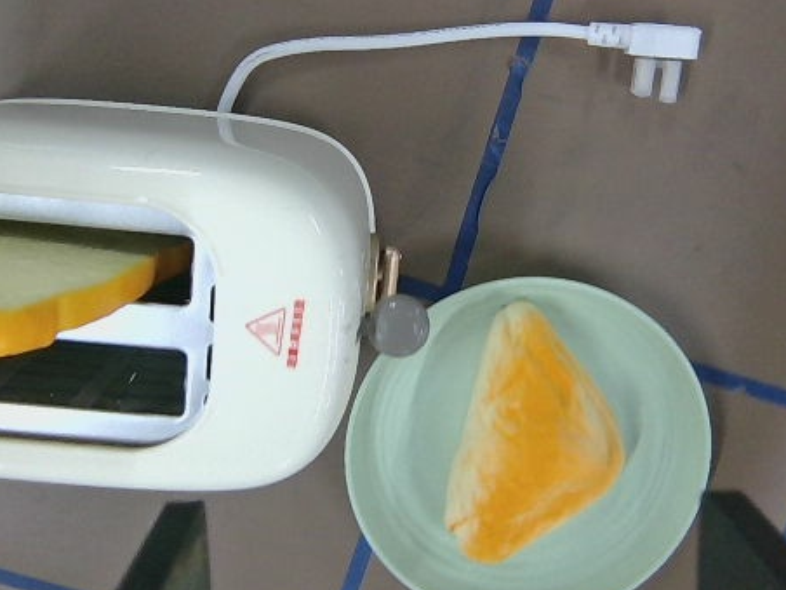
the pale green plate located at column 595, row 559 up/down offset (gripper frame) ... down 16.2 centimetres
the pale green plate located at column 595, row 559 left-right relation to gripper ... right
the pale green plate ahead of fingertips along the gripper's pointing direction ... 28.5 centimetres
